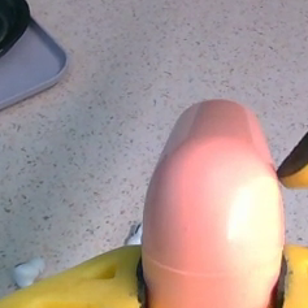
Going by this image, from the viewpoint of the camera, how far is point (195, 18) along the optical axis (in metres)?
0.57

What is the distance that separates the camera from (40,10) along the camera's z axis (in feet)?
1.90

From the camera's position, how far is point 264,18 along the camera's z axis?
22.23 inches

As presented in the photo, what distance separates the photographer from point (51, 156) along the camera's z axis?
445mm

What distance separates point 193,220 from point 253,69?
462 mm

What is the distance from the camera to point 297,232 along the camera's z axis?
15.36 inches

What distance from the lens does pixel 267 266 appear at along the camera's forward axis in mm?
70

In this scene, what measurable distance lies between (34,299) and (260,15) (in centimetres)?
54.6

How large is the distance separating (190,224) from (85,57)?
0.48m

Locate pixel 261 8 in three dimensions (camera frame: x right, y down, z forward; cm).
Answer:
(12.8, -17.3, 57.8)

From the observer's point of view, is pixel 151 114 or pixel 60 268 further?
pixel 151 114

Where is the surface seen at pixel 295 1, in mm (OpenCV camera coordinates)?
(172, -184, 585)

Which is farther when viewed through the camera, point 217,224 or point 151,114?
point 151,114

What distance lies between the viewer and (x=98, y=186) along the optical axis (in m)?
0.42

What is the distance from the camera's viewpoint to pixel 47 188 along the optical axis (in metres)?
0.42
